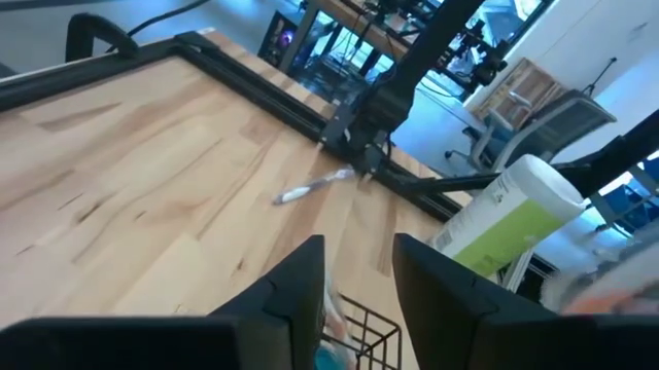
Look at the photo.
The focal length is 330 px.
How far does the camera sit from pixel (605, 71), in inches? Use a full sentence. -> Pixel (605, 71) sits 152.2 in from the camera.
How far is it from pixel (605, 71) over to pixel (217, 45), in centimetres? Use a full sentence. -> The 3D distance between pixel (605, 71) and pixel (217, 45) comes to 483.1 cm.
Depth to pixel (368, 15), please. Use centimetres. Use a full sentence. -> Pixel (368, 15) has a depth from the camera of 171.0 cm.
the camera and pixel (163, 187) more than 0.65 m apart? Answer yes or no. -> no
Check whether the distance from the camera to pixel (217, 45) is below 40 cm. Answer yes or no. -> no
